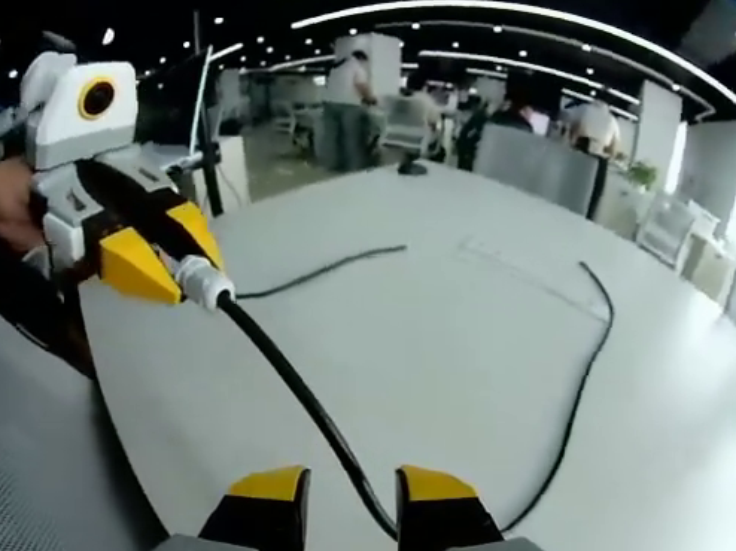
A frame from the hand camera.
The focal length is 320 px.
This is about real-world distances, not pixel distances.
I want to know how far the spot at pixel <554, 514> is from the spot at pixel <213, 469>. about 0.296 m
Where along the depth axis is the spot at pixel <140, 307>, counting from the camera? about 0.361 m
What distance is the spot at pixel <554, 514> from the camera at? about 0.175 m
If I'm looking through this camera, how far away is the spot at pixel <203, 240>? about 0.137 m
Estimate the distance between the camera and the spot at pixel <282, 332>. about 0.344 m
